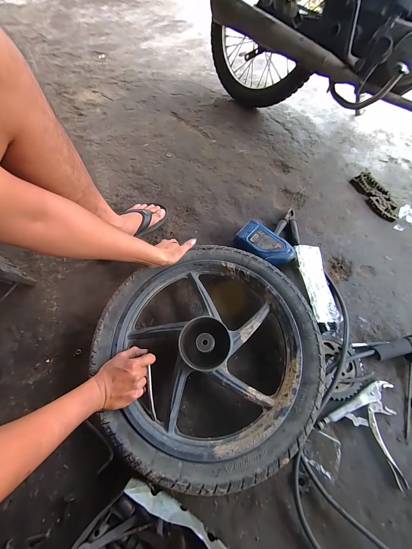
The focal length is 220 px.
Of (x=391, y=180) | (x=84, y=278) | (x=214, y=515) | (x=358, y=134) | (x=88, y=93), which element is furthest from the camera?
(x=88, y=93)

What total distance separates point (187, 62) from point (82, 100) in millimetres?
693

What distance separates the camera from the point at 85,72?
126.1 cm

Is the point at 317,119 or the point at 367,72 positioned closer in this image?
the point at 367,72

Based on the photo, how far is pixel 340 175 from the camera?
0.912 m

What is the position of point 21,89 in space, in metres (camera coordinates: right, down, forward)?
(-0.214, -0.214, 0.251)

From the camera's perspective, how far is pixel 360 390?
546mm

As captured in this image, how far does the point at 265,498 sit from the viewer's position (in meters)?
0.461

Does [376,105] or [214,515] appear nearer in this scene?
[214,515]

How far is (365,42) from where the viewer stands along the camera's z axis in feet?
2.399

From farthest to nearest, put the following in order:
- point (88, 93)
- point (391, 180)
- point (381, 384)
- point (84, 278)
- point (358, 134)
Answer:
point (88, 93) → point (358, 134) → point (391, 180) → point (84, 278) → point (381, 384)

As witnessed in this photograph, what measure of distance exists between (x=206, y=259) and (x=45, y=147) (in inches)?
16.24

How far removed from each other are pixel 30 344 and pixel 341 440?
0.824m

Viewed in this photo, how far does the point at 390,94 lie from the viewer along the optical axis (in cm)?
72.2

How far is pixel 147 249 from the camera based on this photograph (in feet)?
1.680

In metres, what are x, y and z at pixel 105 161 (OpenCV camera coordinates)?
(-0.422, -0.476, 0.914)

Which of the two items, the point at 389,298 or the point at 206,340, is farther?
the point at 389,298

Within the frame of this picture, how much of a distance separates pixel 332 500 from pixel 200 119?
1.428 metres

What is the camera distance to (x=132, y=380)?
0.466m

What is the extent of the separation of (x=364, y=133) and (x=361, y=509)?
1.368 m

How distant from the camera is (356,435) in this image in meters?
0.514

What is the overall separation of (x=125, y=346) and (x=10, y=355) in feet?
1.049

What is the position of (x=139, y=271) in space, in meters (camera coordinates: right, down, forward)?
(-0.187, -0.009, 0.606)
